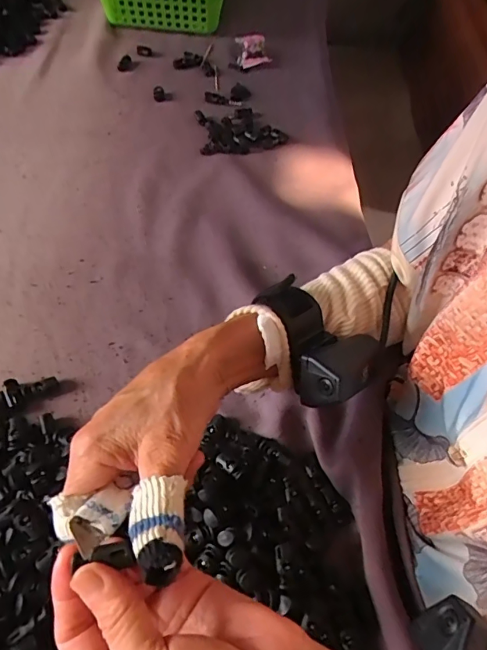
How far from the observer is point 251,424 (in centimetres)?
37.6

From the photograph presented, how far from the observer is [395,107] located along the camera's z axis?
160.8 centimetres

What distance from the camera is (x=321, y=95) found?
625mm

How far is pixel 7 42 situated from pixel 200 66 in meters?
0.269

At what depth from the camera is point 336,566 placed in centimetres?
31.8

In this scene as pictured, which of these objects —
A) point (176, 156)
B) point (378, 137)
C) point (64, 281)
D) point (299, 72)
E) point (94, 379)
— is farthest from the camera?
point (378, 137)

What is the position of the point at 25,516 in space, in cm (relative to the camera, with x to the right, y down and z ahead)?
(-14.2, 12.5, 29.7)

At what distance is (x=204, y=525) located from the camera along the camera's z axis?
1.011ft

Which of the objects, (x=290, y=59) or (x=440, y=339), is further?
(x=290, y=59)

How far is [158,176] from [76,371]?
258 millimetres

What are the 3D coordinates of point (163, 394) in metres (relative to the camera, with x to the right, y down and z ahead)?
(-0.042, 0.036, 0.238)

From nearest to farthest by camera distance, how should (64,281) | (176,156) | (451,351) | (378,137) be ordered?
1. (451,351)
2. (64,281)
3. (176,156)
4. (378,137)

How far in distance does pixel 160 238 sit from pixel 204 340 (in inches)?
9.63

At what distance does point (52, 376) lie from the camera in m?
0.391

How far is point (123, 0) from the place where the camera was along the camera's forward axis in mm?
665

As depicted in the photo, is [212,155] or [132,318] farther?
[212,155]

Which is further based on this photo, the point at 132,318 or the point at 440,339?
the point at 132,318

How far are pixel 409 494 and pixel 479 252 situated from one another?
0.168 metres

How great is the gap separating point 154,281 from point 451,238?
0.900ft

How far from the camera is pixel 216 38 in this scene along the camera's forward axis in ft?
2.332

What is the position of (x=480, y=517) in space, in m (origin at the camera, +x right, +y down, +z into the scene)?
(0.127, 0.103, 0.244)

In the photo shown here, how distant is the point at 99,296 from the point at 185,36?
487mm

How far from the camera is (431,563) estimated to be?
0.285 metres
